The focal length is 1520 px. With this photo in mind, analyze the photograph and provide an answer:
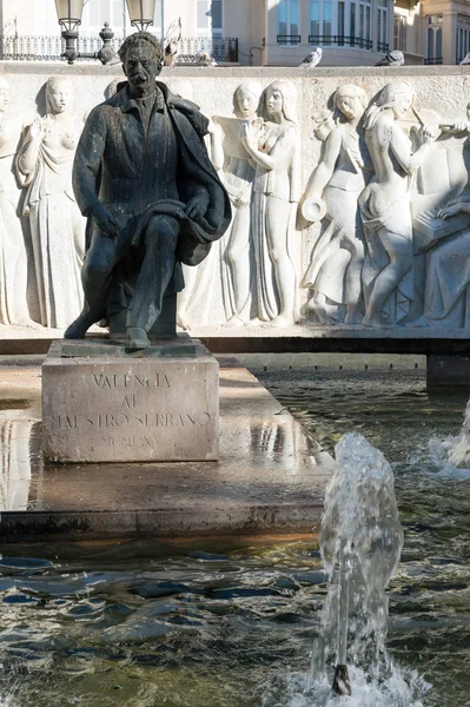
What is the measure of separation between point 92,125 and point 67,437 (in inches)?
63.0

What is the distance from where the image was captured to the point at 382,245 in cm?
1250

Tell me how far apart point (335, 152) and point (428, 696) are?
8163 millimetres

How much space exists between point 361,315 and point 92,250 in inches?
209

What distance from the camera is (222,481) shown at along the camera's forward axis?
6801 millimetres

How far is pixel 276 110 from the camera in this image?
40.4ft

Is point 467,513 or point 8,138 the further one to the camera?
point 8,138

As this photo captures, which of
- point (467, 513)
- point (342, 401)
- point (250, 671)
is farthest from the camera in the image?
point (342, 401)

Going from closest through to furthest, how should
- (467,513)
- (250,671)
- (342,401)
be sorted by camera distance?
(250,671) < (467,513) < (342,401)

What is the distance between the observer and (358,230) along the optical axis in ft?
41.0

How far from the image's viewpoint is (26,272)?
1249 cm

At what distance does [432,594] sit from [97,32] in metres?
36.9

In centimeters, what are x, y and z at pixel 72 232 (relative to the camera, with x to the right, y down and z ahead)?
(-133, -99, 1243)

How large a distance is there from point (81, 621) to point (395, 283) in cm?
746

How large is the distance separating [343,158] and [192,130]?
16.0 ft

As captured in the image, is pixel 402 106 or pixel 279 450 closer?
pixel 279 450

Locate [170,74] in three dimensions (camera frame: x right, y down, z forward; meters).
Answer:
(-0.53, -2.28, 12.44)

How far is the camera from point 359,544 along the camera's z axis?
5793 millimetres

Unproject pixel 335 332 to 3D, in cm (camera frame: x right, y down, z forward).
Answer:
(82, -17, 1247)

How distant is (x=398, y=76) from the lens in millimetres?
12391

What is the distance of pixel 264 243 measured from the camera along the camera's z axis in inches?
492

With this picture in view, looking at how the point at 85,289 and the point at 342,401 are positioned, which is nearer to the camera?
the point at 85,289

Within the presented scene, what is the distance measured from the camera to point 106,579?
19.1 ft
